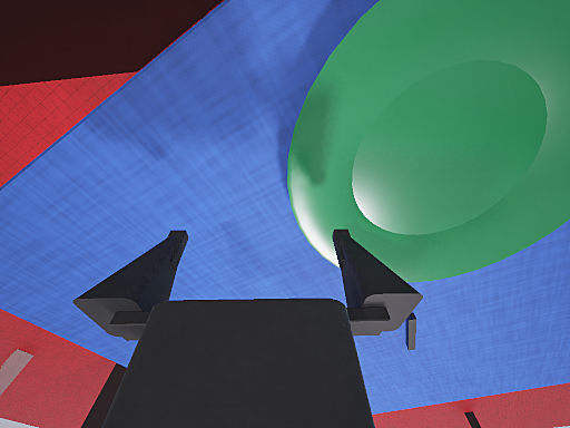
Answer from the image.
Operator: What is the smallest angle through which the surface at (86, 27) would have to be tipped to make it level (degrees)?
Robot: 90
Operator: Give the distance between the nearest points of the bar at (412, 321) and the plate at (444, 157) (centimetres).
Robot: 7.8
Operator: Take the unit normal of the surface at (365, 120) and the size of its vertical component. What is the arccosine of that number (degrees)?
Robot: 20
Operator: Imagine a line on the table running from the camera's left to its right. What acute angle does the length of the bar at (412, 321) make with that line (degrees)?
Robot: 73
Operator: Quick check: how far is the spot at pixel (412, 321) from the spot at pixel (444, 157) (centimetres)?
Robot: 19.6
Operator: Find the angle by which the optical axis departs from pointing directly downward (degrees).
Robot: 35
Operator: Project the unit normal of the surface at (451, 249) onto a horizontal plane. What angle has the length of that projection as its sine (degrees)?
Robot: 16
